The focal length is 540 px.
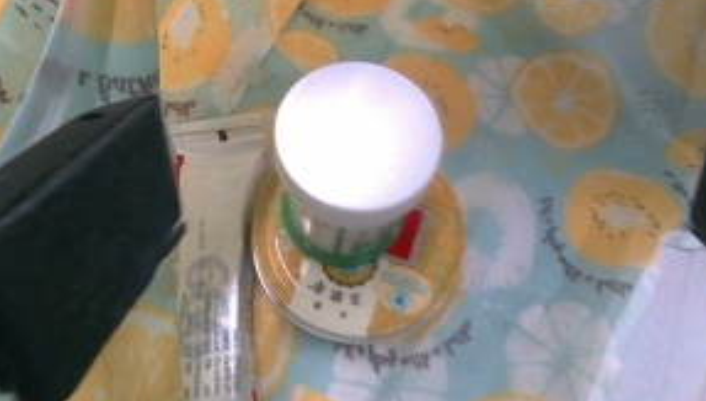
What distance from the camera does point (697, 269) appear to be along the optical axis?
20.6 cm

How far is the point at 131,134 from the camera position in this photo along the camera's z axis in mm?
76

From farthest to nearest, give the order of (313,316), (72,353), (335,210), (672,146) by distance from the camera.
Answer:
(672,146), (313,316), (335,210), (72,353)

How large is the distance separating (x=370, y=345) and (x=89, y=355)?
4.93 inches

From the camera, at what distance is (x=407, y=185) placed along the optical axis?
0.401ft

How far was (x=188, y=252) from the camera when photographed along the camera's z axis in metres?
0.178

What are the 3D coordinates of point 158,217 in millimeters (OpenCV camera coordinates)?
(-29, 2, 82)

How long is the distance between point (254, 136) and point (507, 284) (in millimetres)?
108

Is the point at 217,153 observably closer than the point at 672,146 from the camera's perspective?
Yes

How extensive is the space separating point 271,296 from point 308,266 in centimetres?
1.4

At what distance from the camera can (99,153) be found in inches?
2.77

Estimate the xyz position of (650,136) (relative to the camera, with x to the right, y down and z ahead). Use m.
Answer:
(0.129, -0.028, 0.220)

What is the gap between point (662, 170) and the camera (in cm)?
21.5

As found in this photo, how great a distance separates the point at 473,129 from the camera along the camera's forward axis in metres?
0.221

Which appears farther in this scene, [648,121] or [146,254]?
[648,121]

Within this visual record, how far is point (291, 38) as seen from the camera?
228mm

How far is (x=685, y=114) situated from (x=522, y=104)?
6.7 cm

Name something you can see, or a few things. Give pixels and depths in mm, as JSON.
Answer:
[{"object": "white-capped jar", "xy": [357, 173], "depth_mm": 122}]
